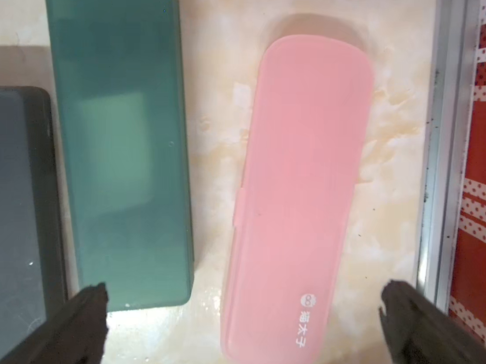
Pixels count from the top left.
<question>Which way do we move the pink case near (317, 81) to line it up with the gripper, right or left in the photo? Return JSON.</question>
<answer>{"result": "left"}</answer>
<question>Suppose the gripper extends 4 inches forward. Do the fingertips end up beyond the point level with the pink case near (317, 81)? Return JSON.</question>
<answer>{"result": false}</answer>
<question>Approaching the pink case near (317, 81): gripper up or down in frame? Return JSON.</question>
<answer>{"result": "up"}</answer>
